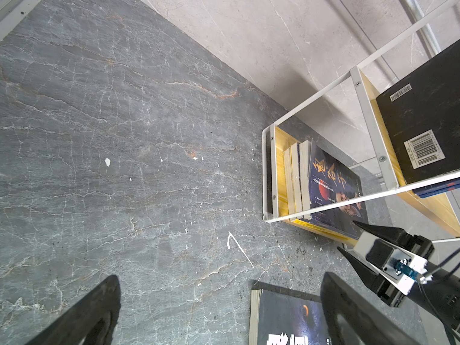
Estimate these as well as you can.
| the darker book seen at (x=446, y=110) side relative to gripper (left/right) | Right. |
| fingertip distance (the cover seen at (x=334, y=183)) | 37.2 cm. |
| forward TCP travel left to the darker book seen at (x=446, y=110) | 17.2 cm. |
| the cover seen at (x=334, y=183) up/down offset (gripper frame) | Down 10.5 cm. |
